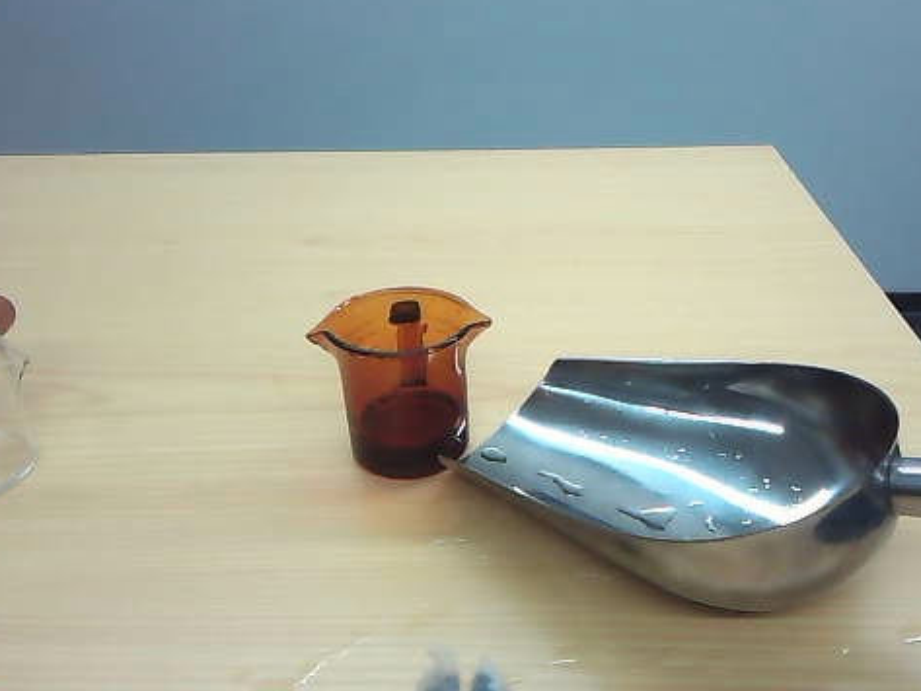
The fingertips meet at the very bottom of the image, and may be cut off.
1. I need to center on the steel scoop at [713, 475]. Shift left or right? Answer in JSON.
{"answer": "right"}
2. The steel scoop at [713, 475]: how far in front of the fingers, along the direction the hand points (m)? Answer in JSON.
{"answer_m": 0.195}
